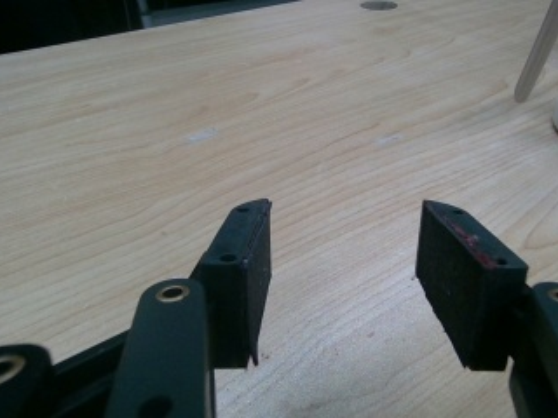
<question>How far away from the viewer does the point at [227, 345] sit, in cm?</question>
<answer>I'd say 8 centimetres.</answer>
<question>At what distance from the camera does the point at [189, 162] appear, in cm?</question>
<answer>The camera is 24 centimetres from the point at [189, 162].</answer>
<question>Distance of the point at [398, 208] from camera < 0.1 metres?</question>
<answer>no</answer>
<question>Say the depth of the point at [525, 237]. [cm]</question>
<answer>17 centimetres or so.</answer>
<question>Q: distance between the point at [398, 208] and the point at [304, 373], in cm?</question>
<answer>Looks like 10 centimetres.</answer>
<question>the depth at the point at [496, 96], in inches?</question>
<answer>Estimated at 11 inches.</answer>
